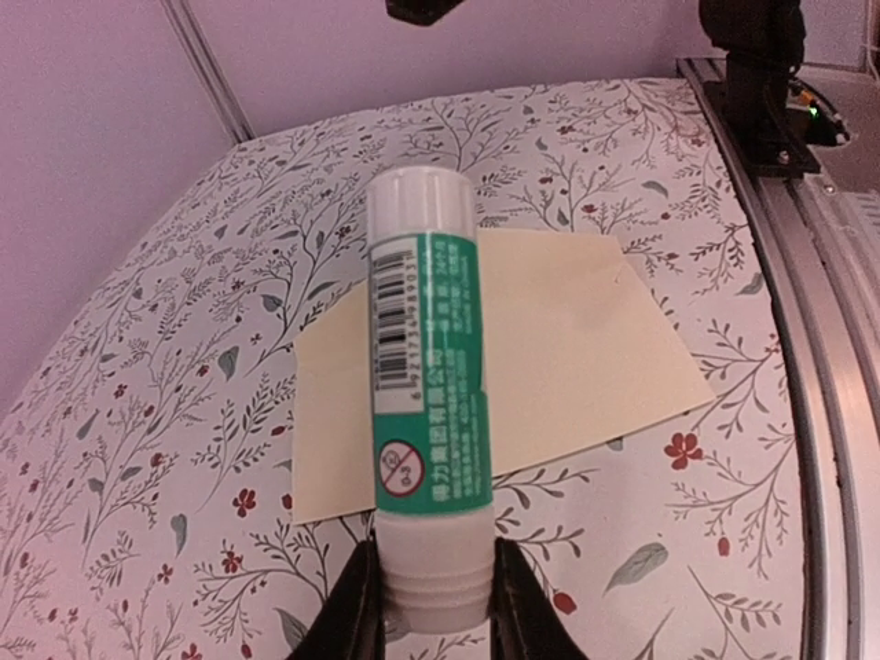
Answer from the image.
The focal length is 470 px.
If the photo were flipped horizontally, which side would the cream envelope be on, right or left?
left
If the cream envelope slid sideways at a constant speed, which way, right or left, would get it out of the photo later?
left
